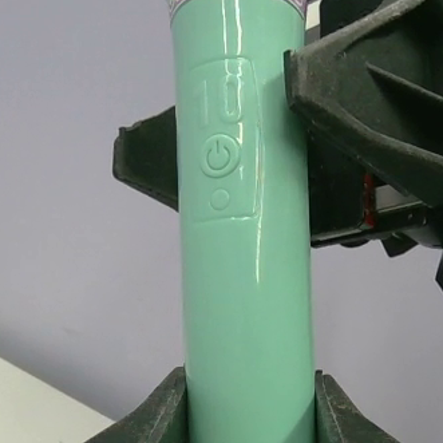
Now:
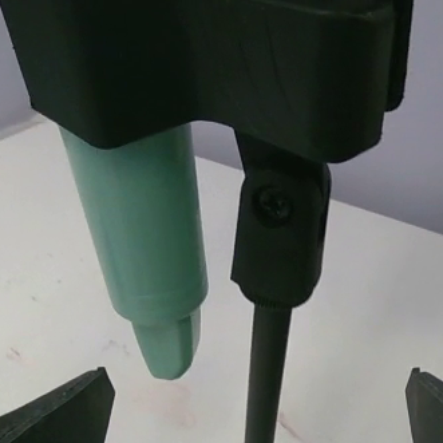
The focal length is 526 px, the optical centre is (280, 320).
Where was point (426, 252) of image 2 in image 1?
out of view
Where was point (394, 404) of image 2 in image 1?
out of view
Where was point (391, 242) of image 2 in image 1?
out of view
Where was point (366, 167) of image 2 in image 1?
hidden
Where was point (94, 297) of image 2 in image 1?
out of view
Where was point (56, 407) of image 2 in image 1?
on the gripper
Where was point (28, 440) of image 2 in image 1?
on the gripper
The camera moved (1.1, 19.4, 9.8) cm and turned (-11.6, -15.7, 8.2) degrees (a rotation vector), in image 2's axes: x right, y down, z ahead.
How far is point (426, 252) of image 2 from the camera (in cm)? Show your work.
Match in image 1: out of view, so can't triangulate
Estimated depth ≈ 59.6 cm
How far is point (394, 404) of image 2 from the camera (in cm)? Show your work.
Match in image 1: out of view, so can't triangulate
Estimated depth ≈ 43.0 cm
